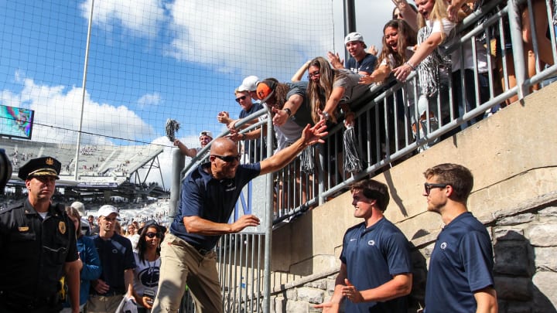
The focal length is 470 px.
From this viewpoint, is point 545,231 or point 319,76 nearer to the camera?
point 545,231

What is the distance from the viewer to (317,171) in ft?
18.9

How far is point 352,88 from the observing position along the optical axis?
5.04 m

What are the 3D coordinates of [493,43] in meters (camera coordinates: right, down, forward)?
(1.81, -0.95, 3.93)

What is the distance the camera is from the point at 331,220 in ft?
17.1

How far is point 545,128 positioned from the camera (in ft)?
10.00

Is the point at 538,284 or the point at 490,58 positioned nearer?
the point at 538,284

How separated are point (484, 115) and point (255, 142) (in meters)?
2.98

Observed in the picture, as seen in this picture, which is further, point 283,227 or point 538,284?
point 283,227

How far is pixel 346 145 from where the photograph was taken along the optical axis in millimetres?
4988

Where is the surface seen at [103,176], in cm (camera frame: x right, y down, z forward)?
(-1749, 201, 4659)

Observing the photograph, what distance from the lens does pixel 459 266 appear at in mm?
2664

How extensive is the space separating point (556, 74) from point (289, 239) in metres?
3.67

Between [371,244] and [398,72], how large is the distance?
1.50 meters

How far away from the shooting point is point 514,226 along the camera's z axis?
298 cm

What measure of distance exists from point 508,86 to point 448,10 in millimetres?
826

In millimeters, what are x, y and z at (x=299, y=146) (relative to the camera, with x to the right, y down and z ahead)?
(200, -98, 4543)

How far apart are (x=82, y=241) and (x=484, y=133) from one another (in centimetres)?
439

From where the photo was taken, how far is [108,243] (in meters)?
5.78

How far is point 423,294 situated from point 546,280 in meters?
0.91

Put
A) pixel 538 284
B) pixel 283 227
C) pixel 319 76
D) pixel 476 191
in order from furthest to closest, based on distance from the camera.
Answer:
pixel 283 227
pixel 319 76
pixel 476 191
pixel 538 284

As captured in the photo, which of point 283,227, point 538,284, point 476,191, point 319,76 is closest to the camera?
point 538,284

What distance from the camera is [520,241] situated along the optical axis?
294 cm
